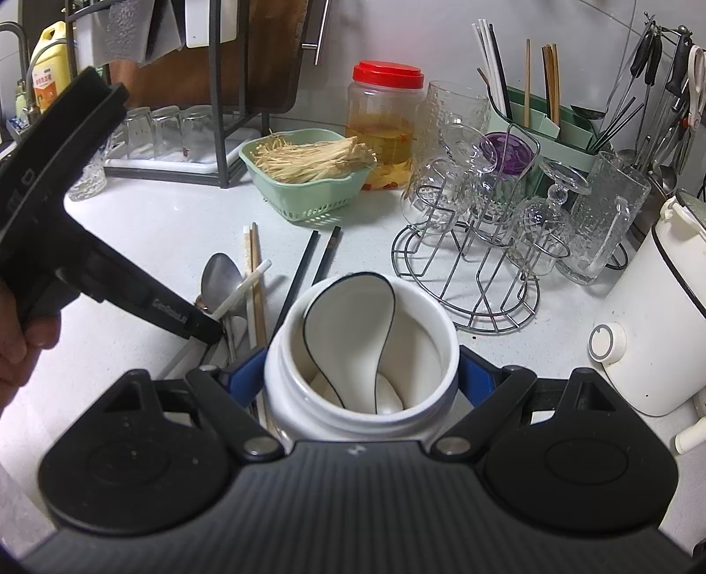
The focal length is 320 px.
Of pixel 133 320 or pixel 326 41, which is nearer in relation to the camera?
pixel 133 320

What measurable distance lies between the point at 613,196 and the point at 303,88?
1.513 feet

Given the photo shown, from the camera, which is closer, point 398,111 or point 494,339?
point 494,339

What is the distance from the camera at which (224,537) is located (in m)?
0.03

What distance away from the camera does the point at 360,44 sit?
39.5 cm

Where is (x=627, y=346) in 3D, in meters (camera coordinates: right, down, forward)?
(0.255, 0.071, 0.224)

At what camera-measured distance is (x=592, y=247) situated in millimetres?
306

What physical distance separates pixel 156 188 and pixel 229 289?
26.5 centimetres

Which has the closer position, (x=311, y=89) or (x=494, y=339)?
(x=494, y=339)

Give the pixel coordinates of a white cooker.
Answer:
[653,327]

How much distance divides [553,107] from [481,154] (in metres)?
0.17

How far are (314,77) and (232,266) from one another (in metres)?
0.34

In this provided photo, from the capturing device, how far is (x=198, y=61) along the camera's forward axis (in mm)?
371

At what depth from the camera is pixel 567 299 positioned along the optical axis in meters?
0.33

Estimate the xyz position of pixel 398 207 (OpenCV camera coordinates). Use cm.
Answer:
(5.3, -8.2, 41.4)

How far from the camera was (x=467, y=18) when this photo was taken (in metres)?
0.33

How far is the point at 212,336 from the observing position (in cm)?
21.7

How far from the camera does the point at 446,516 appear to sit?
3.7 centimetres
